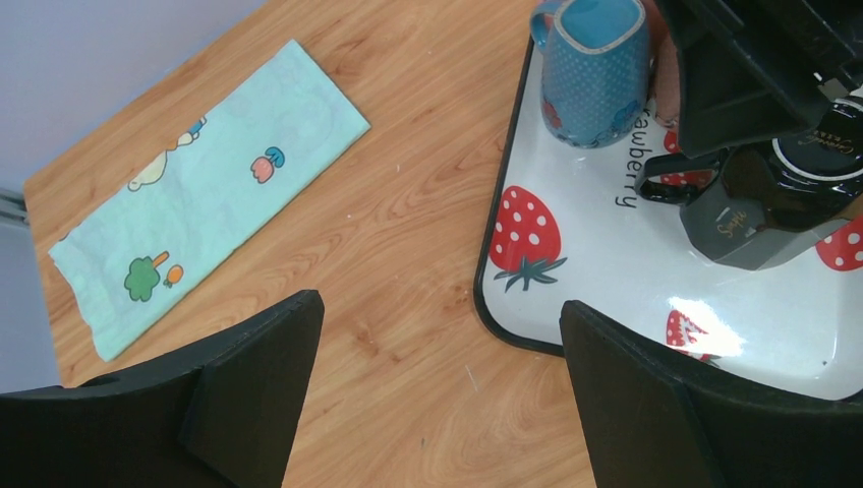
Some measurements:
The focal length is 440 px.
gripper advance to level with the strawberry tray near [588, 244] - 5.7 inches.
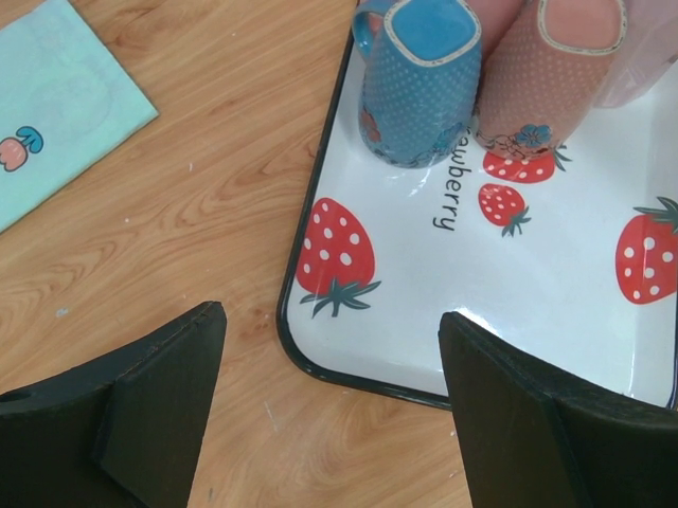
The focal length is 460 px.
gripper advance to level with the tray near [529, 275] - 4.8 inches.
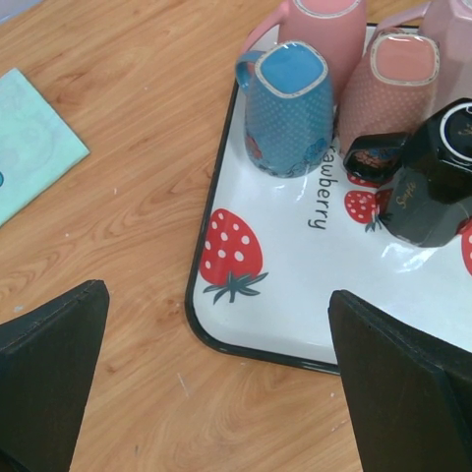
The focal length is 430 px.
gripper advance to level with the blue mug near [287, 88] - 8.3 inches.
